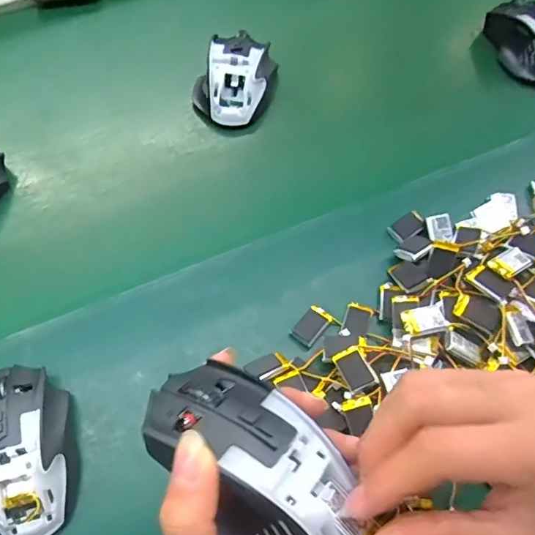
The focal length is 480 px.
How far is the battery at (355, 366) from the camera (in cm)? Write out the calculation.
Opposite edges: (346, 349), (370, 390)
Real size ≈ 3.3 cm
Size in pixels = √((370 − 346)² + (390 − 349)²) = 48 px
Depth = focal length × real size ÷ size in pixels = 480 × 3.3 ÷ 48 = 33.0 cm
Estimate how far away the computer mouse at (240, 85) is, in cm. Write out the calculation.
Opposite edges: (248, 33), (214, 124)
Real size ≈ 9.6 cm
Size in pixels = √((248 − 214)² + (124 − 33)²) = 97 px
Depth = focal length × real size ÷ size in pixels = 480 × 9.6 ÷ 97 = 47.5 cm
